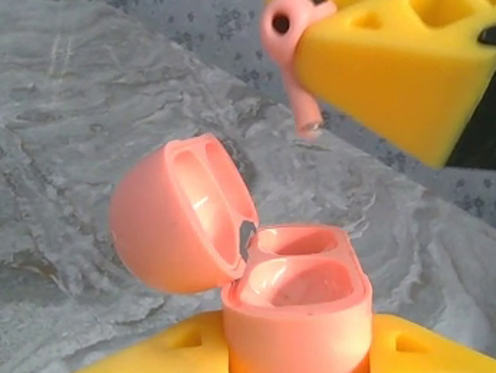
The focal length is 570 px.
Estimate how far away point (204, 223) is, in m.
0.084
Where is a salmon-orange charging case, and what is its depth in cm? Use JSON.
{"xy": [294, 372], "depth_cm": 7.1}
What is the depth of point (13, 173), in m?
0.450
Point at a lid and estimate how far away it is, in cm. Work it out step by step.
Pixel: (183, 209)
Endpoints: (149, 155), (215, 286)
Apparent size = sqrt((215 - 149)^2 + (286 - 155)^2) = 147 px
Real size ≈ 2.2 cm
Distance from the camera = focal length * real size / apparent size = 570 * 2.2 / 147 = 8.5 cm
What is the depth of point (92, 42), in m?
0.671
